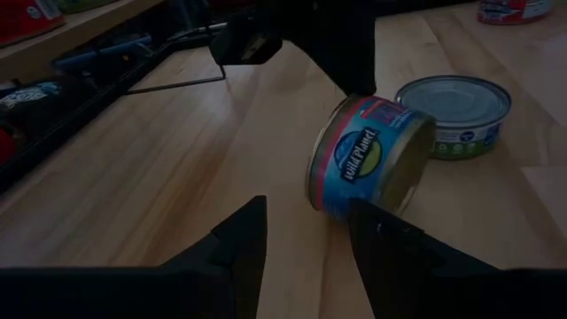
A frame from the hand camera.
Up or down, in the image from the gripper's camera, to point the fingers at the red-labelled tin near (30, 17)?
up
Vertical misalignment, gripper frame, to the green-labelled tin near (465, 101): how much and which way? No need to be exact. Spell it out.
up: twenty-three millimetres
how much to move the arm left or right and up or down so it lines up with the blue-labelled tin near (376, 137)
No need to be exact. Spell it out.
right: thirty-seven millimetres and up: seventeen millimetres
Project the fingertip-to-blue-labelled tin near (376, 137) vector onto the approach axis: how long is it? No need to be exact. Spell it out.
forty-six millimetres
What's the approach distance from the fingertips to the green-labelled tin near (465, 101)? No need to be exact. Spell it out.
one hundred thirty-seven millimetres
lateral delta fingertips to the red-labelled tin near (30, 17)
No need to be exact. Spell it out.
left: one hundred ninety-one millimetres
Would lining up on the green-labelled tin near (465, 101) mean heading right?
yes
